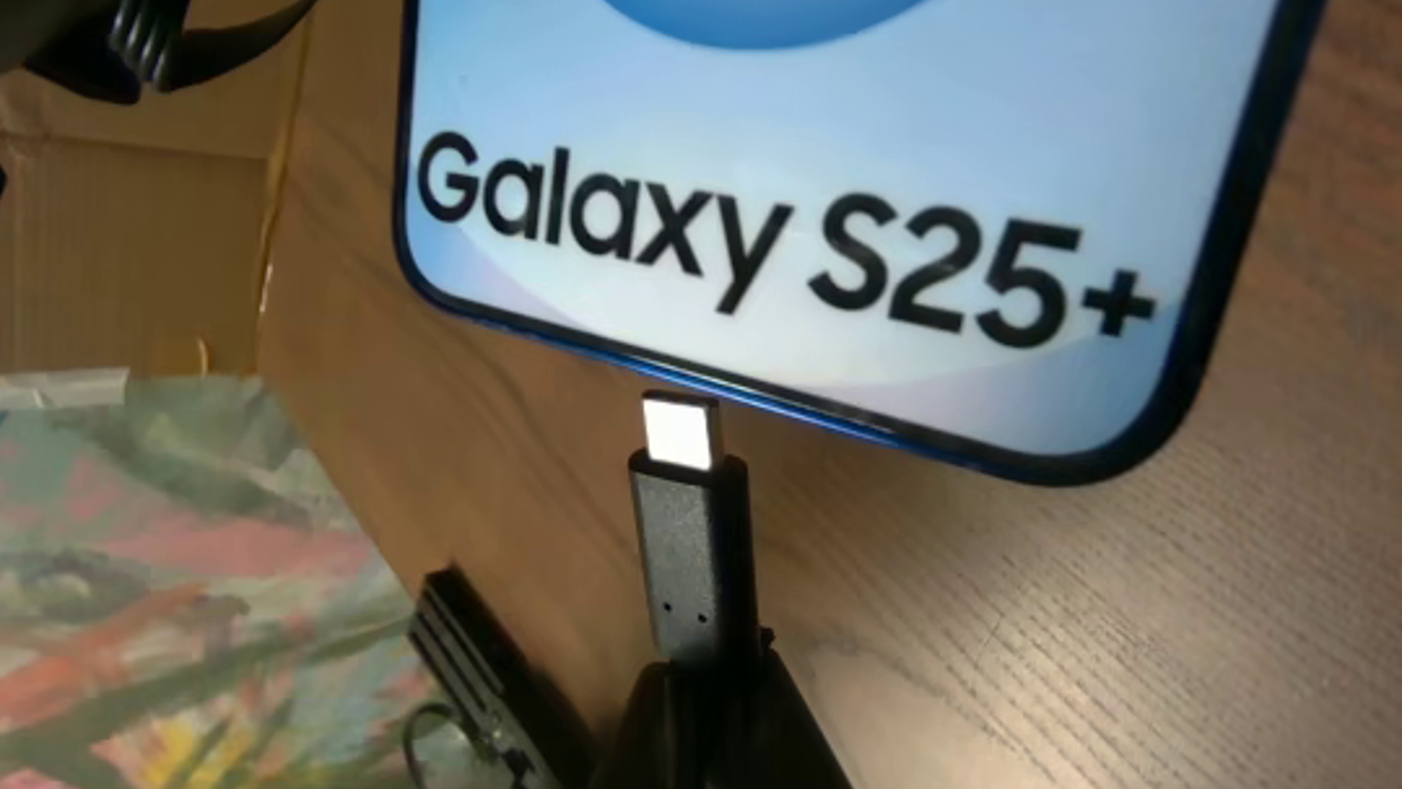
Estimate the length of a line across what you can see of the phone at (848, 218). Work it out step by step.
True size ~ 7.3 cm
Opposite edges: (395, 218), (1252, 218)
Apparent size = 1252 - 395 = 857 px
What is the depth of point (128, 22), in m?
0.125
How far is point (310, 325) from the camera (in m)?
0.687
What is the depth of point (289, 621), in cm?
103.7
